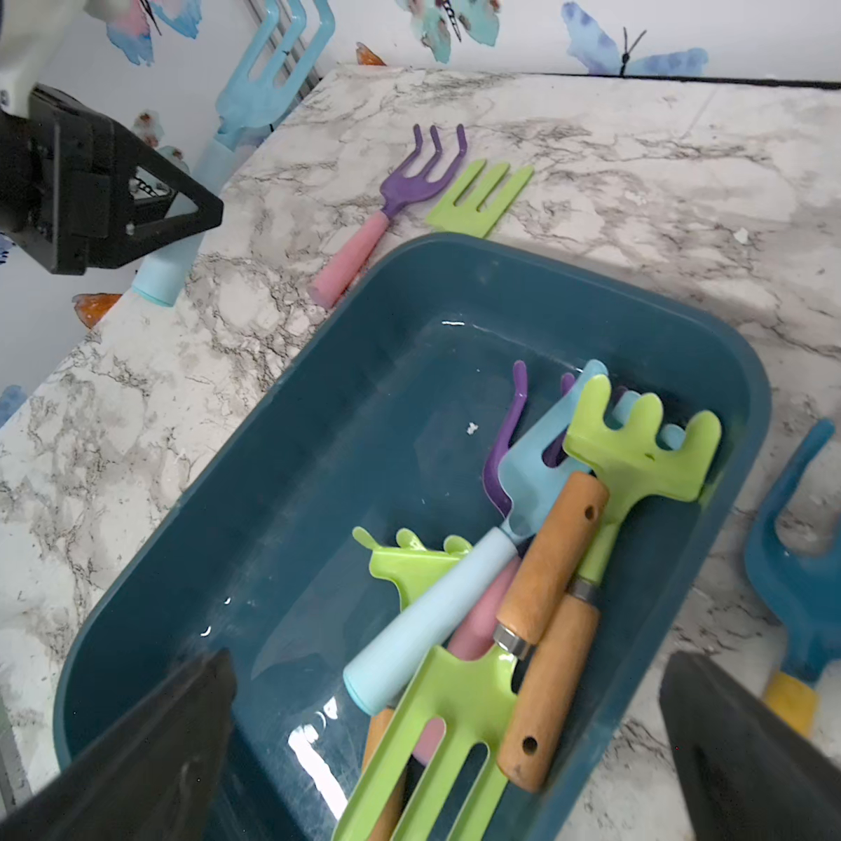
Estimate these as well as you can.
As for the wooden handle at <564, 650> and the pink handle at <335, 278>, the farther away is the pink handle.
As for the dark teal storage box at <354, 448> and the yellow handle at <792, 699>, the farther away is the dark teal storage box.
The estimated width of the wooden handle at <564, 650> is 2 centimetres.
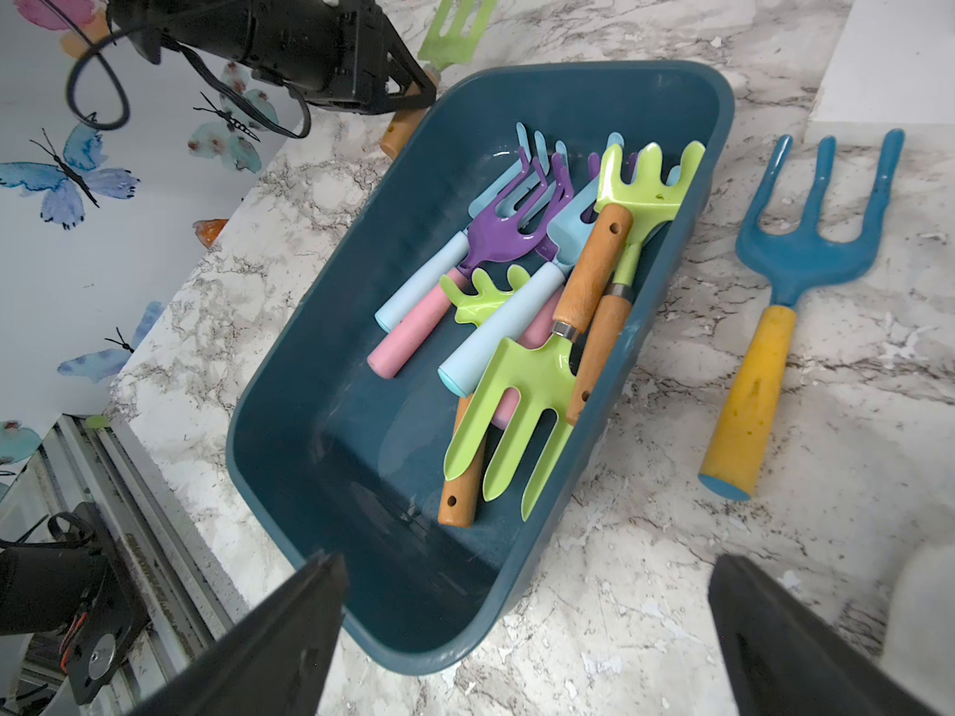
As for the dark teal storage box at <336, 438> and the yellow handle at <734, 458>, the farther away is the dark teal storage box.
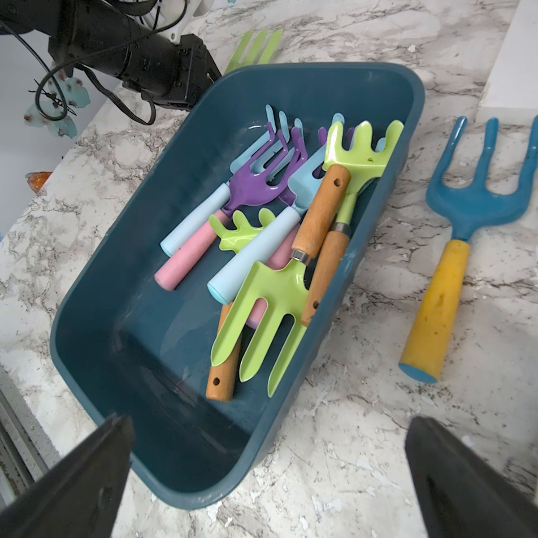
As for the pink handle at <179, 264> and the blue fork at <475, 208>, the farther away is the pink handle.
